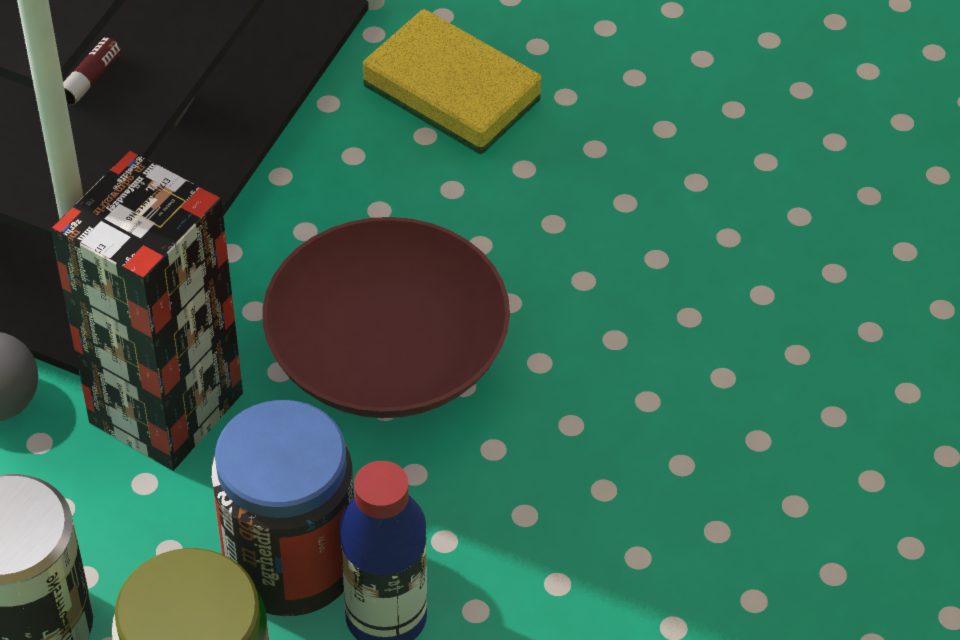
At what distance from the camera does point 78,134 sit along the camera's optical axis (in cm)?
149.0

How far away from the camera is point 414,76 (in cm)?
168.8

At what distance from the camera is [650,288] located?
1.605 m

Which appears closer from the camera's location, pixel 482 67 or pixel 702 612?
pixel 702 612

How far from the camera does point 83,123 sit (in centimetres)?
149.6

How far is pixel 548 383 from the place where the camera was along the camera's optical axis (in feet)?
5.102

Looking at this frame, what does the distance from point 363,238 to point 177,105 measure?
15.9 cm

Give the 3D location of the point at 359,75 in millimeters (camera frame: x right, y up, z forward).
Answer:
(-86, 174, 1722)

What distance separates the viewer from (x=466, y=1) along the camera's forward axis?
5.805 ft

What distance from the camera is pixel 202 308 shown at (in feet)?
4.727

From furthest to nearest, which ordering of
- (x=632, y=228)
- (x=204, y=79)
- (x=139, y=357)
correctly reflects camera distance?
(x=632, y=228)
(x=204, y=79)
(x=139, y=357)

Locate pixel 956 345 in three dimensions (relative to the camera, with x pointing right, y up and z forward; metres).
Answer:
(0.311, -0.017, 1.578)

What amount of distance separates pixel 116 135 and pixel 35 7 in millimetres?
222

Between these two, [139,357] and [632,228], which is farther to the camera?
[632,228]

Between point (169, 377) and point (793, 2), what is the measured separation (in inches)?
23.34

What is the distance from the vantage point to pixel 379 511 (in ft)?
4.375

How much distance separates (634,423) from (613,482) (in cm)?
4.8
